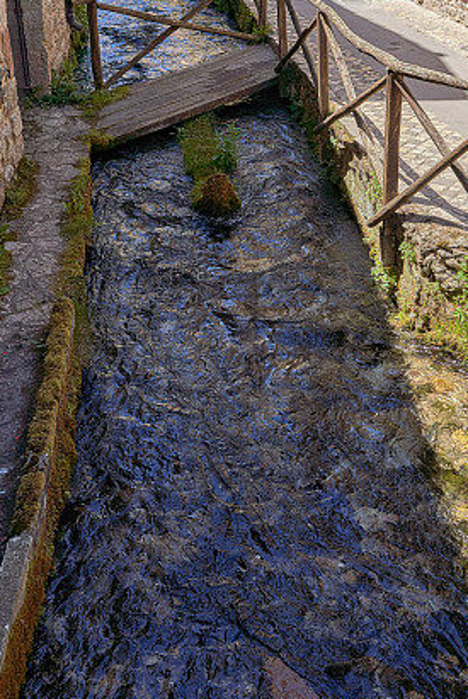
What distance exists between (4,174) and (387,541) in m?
4.09

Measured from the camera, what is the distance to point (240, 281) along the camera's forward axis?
25.6 ft

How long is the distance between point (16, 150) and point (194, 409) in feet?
9.85

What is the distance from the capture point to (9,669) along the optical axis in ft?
13.9

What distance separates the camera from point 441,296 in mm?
6738

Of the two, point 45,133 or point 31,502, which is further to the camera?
point 45,133

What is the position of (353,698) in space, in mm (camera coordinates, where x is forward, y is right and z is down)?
(4511, 533, 1546)

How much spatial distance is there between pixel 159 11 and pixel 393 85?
865 cm

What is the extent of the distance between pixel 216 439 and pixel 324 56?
180 inches

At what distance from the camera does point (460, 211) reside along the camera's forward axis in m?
7.06

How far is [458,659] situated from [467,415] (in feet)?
6.11

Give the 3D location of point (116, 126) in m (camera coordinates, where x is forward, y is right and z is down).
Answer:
(9.63, -1.14, -2.17)

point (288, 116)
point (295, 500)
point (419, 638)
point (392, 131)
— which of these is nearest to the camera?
point (419, 638)

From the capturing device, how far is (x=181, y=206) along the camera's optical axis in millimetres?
8965

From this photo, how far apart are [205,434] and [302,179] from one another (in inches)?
154

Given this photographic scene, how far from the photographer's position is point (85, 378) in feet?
21.5

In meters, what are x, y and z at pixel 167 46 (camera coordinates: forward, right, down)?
(12.81, -0.87, -3.96)

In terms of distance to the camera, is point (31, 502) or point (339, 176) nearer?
point (31, 502)

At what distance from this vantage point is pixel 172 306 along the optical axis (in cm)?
744

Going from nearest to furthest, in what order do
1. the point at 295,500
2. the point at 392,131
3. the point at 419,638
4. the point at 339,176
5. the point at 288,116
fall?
the point at 419,638 < the point at 295,500 < the point at 392,131 < the point at 339,176 < the point at 288,116

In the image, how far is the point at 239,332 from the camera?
7158 mm

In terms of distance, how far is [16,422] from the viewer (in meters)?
5.38

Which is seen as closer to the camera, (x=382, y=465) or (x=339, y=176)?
(x=382, y=465)
